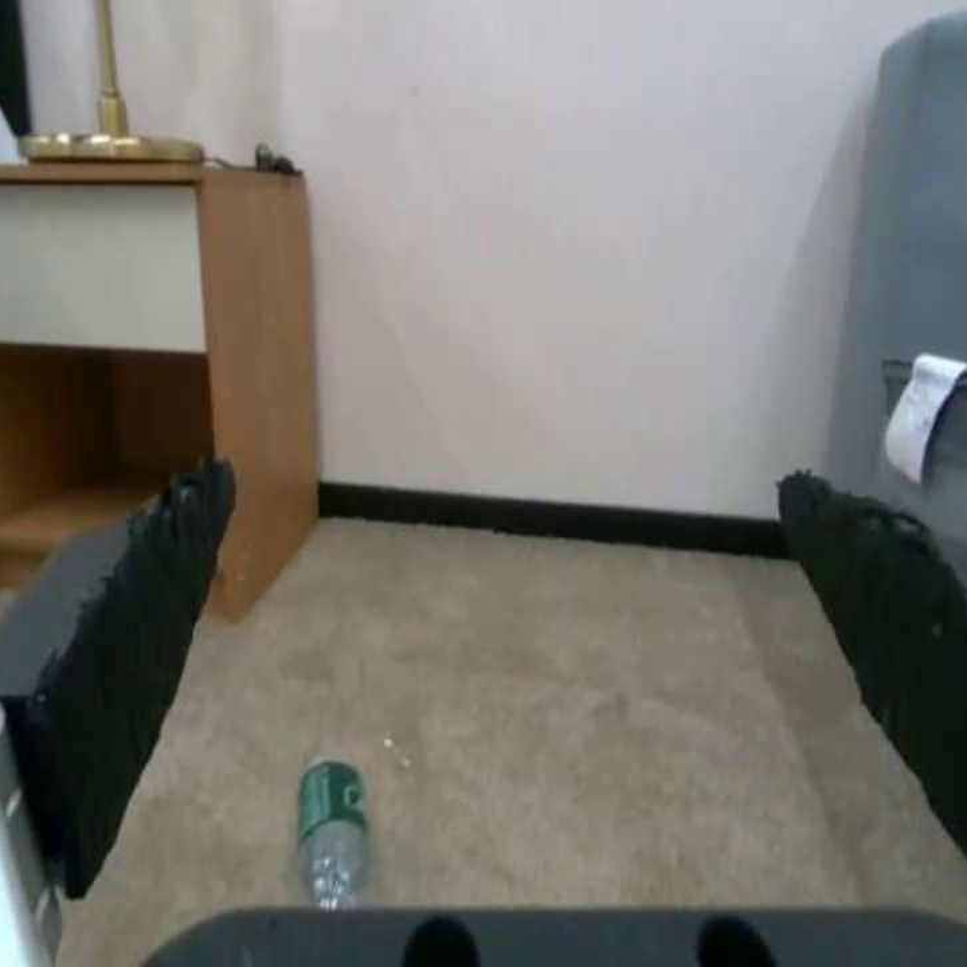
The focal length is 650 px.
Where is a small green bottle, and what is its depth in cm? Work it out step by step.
Location: (332, 822)
Endpoints: (297, 834), (367, 834)
Size in the image = 367 − 297 = 70 px
True size ≈ 5.5 cm
Depth = focal length × true size / size in the image = 650 × 5.5 / 70 = 51.1 cm
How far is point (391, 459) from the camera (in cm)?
113.8
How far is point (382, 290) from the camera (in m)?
1.081
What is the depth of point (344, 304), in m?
1.098
